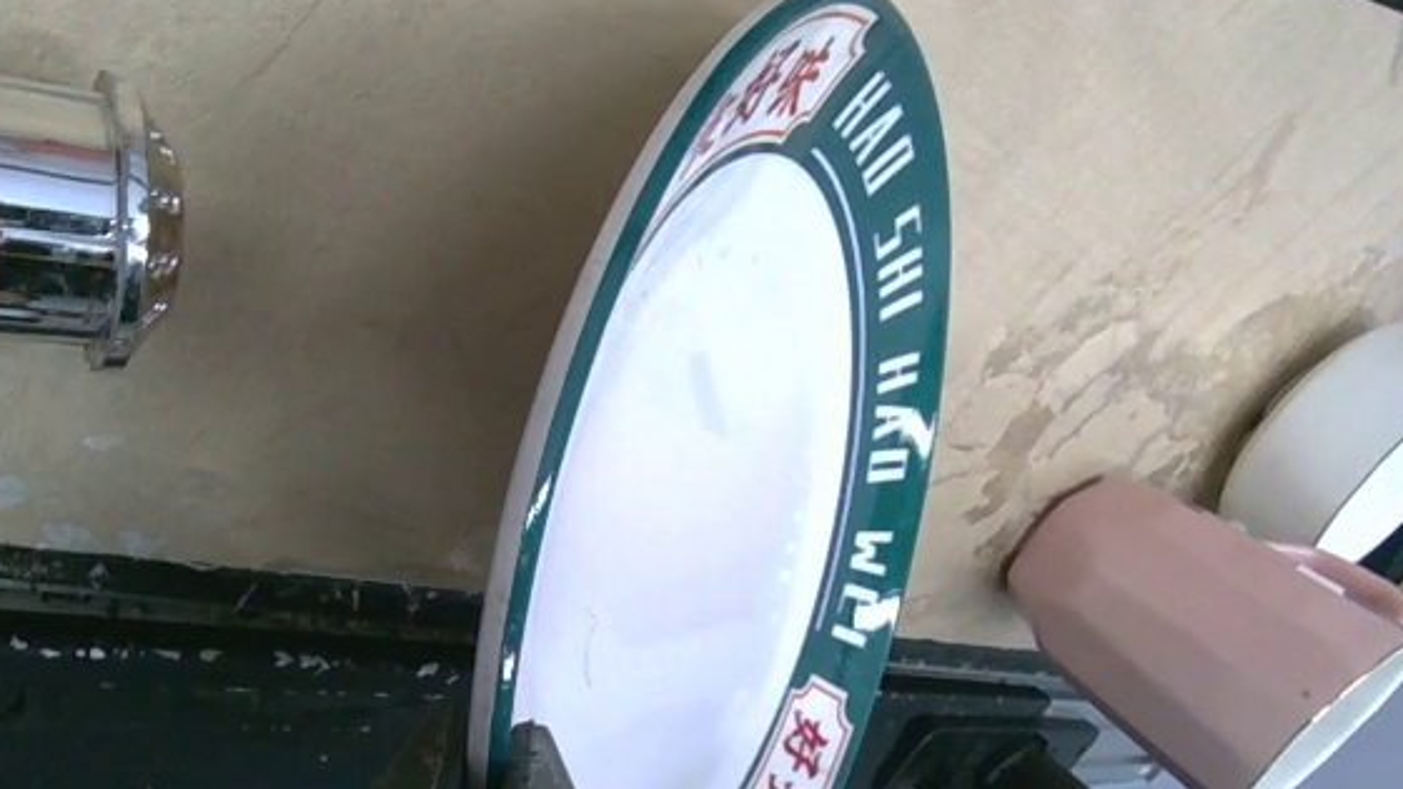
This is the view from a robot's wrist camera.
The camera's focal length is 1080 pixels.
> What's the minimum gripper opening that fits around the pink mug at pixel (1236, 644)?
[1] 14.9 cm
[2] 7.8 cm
2
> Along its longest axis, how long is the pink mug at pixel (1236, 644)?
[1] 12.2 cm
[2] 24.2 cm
1
